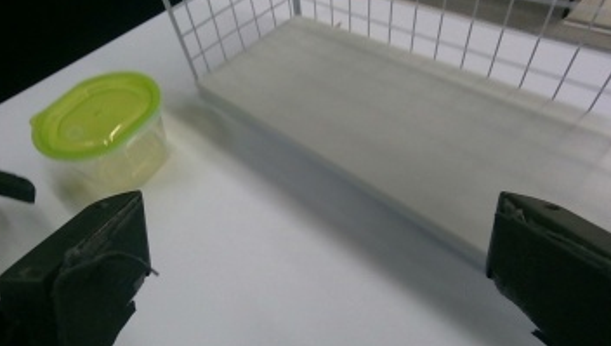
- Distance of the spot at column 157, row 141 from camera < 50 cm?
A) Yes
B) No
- A
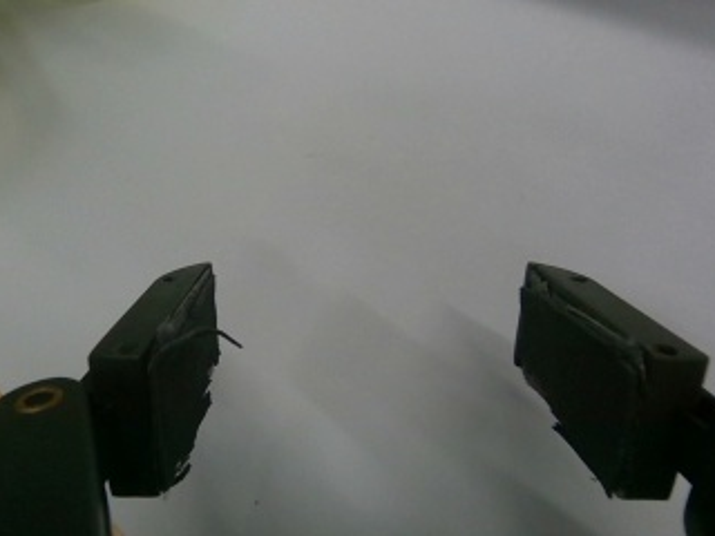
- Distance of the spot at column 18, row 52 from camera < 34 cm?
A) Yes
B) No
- A
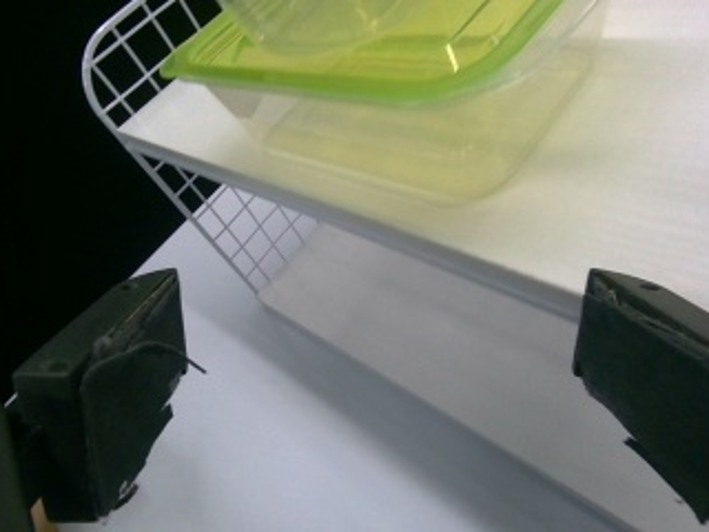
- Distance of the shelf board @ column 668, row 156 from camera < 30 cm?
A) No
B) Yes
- B
